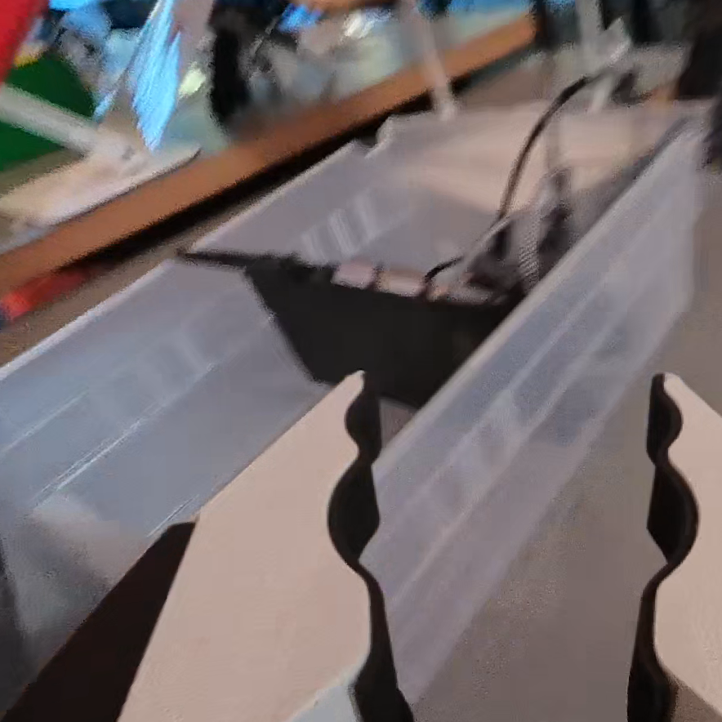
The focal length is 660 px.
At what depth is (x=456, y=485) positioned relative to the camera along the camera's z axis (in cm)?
20.7

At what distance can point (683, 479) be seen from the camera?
0.090 m

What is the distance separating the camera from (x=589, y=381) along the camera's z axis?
0.269 m

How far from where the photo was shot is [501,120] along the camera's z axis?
1.282 feet

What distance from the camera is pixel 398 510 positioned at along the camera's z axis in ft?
0.609

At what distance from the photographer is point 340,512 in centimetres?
9.8

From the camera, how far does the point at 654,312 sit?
1.015 ft

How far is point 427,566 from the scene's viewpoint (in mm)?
208
